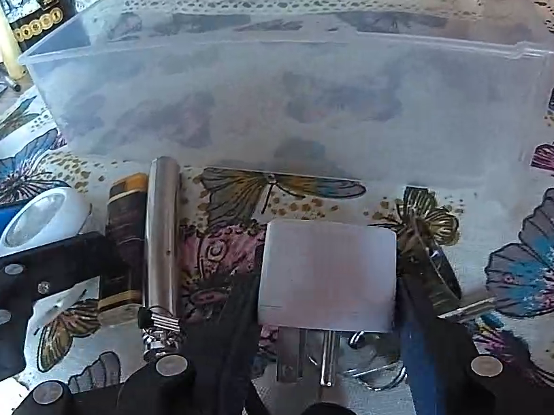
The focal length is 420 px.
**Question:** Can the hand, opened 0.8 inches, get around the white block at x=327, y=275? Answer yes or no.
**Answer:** no

